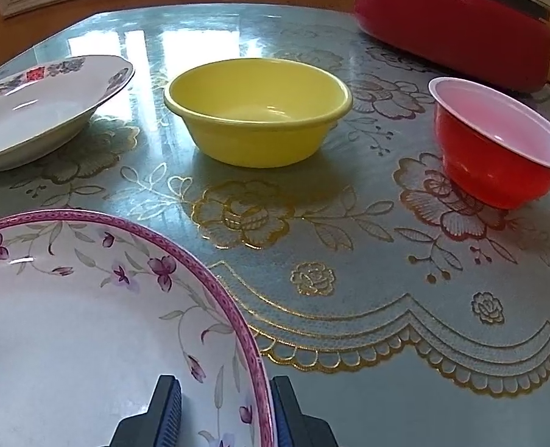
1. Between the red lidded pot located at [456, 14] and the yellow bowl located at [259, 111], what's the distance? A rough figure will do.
33 cm or so.
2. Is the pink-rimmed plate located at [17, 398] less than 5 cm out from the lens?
No.
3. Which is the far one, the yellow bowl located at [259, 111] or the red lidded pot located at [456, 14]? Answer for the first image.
It would be the red lidded pot.
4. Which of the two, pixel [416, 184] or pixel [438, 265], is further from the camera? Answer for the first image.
I think pixel [416, 184].
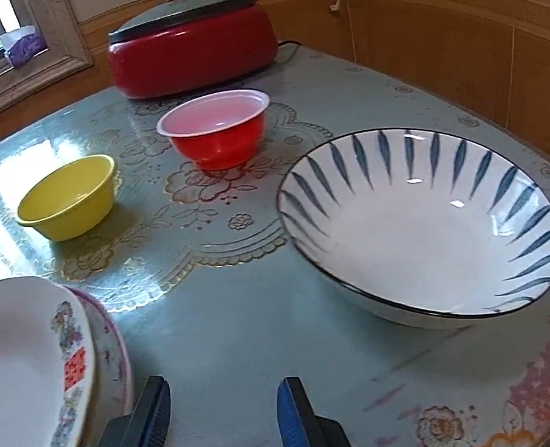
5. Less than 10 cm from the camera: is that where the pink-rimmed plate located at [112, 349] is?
No.
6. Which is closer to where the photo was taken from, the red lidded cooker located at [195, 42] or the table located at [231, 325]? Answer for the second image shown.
Pretty sure it's the table.
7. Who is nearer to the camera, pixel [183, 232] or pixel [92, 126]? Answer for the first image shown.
It looks like pixel [183, 232] is nearer.
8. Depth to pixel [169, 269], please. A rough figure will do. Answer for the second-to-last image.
Depth: 14 cm.
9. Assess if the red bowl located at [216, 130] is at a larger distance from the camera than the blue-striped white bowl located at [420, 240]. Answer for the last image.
Yes.
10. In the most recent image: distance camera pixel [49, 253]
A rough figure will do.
About 33 cm from the camera.
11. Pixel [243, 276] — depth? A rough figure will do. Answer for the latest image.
The camera is 26 cm from pixel [243, 276].
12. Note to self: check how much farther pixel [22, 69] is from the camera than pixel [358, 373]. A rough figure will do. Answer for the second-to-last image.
Roughly 30 cm.
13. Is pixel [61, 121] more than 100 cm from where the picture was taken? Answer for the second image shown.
No.
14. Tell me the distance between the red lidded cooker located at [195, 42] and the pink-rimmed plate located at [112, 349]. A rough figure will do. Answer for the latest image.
I'd say 54 cm.
